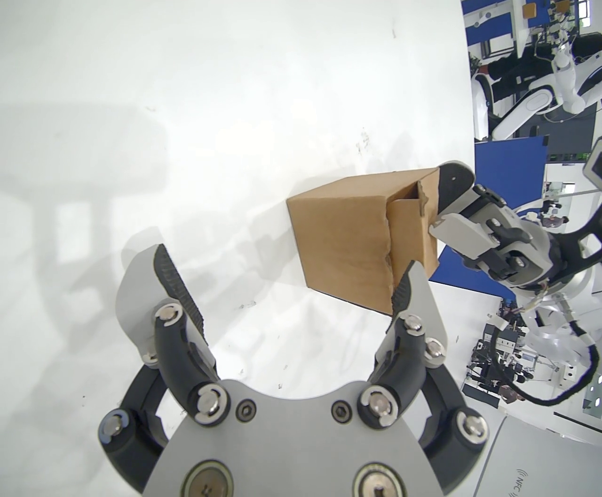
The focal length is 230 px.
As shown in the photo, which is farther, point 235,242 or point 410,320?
point 235,242

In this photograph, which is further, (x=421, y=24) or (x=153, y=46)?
(x=421, y=24)

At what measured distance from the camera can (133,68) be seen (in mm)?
101

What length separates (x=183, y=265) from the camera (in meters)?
0.132

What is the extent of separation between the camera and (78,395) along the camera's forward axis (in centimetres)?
10.7

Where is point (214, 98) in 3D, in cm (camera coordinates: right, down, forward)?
(-4.6, -9.1, 12.8)

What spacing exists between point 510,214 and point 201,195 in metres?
0.266

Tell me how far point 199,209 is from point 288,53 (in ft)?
0.422

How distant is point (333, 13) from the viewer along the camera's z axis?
0.567ft

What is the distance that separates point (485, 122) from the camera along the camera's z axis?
1730 millimetres

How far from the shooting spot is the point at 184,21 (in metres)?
0.110

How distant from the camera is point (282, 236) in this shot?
0.582ft

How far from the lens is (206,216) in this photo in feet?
0.448

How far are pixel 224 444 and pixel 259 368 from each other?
0.140 meters

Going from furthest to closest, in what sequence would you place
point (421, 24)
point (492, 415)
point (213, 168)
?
point (492, 415)
point (421, 24)
point (213, 168)

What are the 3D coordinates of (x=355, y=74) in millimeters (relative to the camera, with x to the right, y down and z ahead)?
(58, -167, 201)

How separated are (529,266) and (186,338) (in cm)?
25.0

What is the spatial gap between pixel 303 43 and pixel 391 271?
177 mm

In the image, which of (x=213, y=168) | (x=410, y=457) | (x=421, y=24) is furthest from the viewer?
(x=421, y=24)

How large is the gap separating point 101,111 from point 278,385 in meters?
0.225

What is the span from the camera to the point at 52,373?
9.9 cm

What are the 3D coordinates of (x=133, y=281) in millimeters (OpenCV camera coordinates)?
(-60, 10, 83)

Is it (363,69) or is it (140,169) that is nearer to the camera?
(140,169)
